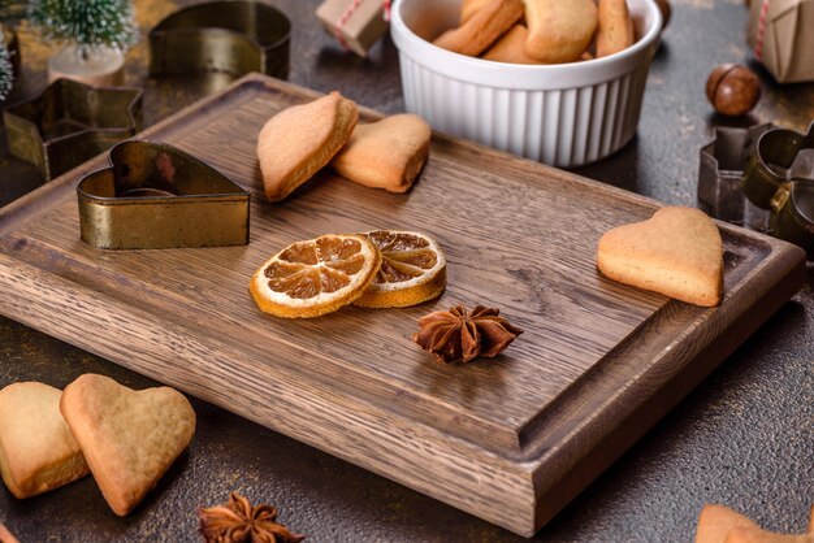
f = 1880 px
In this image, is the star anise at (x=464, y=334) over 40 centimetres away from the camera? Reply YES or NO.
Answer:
YES
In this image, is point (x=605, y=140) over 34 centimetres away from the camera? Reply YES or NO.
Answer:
YES
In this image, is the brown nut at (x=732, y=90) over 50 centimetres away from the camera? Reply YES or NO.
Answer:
YES
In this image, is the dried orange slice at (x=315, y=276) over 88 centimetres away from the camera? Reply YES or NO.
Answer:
NO
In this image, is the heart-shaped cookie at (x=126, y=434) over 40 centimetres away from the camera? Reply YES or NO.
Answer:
YES
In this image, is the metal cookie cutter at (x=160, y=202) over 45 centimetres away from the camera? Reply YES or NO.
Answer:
YES
